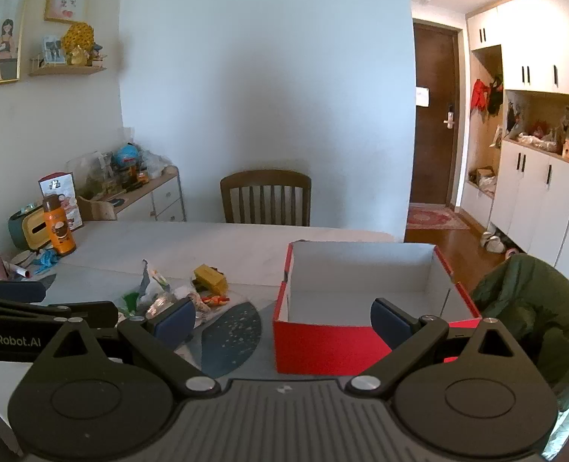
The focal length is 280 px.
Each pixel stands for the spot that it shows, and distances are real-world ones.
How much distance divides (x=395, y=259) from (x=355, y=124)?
958mm

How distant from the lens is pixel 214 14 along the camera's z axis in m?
1.053

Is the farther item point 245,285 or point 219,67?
point 219,67

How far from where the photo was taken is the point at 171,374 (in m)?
0.058

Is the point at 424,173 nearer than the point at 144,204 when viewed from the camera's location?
No

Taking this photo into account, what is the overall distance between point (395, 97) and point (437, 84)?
1.738 meters

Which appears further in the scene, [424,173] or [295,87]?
[424,173]

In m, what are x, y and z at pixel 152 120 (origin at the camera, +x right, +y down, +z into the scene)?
(-0.702, -0.594, 1.308)

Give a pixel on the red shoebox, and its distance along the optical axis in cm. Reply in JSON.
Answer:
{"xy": [324, 344], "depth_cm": 32.8}

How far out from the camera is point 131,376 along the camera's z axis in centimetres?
5.4

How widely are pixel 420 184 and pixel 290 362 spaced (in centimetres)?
289.6

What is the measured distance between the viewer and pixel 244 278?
1.922 feet

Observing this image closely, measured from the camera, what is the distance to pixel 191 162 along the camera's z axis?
1.402 meters

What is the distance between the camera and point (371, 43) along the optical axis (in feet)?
3.525

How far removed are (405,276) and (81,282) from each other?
0.739 meters

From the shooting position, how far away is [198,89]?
1.231m

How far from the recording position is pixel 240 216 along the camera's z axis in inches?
55.50

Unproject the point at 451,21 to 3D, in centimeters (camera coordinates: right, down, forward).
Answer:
(165.5, -209.1, 184.8)
